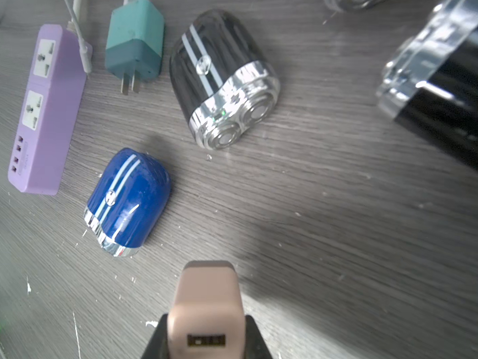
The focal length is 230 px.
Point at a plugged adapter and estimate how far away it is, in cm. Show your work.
Position in the image: (137, 27)
Endpoints: (107, 40), (162, 47)
Apparent size = sqrt((162 - 107)^2 + (47 - 40)^2) = 55 px
Real size ≈ 4.2 cm
Depth = focal length * real size / apparent size = 230 * 4.2 / 55 = 17.6 cm
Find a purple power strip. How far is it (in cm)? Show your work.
Position in the image: (58, 76)
Endpoints: (23, 104), (76, 116)
Apparent size = sqrt((76 - 23)^2 + (116 - 104)^2) = 54 px
Real size ≈ 5.5 cm
Depth = focal length * real size / apparent size = 230 * 5.5 / 54 = 23.4 cm
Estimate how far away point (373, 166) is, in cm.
11.2
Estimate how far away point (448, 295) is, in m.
0.10
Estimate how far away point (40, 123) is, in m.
0.22
